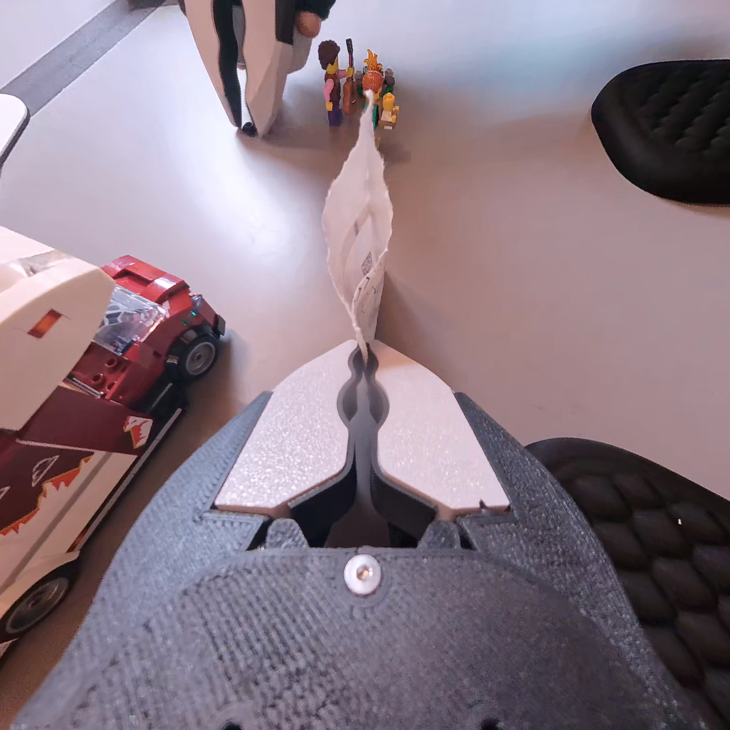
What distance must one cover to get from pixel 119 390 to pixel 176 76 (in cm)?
29.2

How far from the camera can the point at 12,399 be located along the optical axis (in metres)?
0.081

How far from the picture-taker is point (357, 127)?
0.231 meters

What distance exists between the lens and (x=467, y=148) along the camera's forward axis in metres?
0.222

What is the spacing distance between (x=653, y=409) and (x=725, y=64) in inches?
11.06

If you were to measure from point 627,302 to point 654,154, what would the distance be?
0.357 ft

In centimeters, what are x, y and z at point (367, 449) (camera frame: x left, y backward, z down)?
(-0.1, -14.5, 4.0)

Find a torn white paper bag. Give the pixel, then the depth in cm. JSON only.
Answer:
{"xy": [359, 221], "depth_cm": 10.1}

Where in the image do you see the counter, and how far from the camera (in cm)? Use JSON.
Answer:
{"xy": [513, 316], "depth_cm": 17.1}

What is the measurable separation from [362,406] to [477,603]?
0.108 m

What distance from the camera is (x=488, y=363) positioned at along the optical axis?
0.161 metres

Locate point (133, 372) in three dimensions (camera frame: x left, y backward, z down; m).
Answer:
(0.091, -0.120, 0.003)

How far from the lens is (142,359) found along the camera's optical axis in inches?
4.55

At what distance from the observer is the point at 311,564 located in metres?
0.051

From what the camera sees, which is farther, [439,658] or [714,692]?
[714,692]

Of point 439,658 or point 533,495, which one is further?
point 533,495

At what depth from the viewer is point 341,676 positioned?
0.040 meters

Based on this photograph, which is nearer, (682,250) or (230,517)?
(230,517)

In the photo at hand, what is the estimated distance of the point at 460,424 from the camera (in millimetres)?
84
